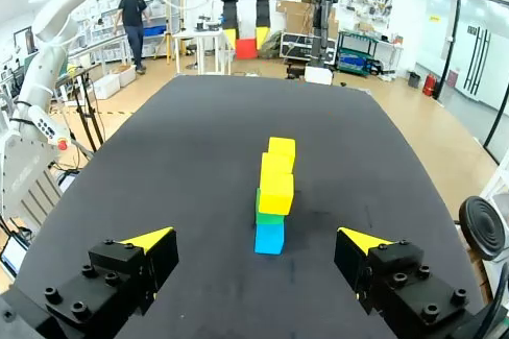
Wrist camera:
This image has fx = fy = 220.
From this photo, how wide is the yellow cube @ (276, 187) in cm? 3.2cm
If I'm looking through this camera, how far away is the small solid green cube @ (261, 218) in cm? 23.4cm
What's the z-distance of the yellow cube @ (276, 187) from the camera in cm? 20.4cm
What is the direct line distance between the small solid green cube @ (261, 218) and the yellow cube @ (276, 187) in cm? 5.2cm
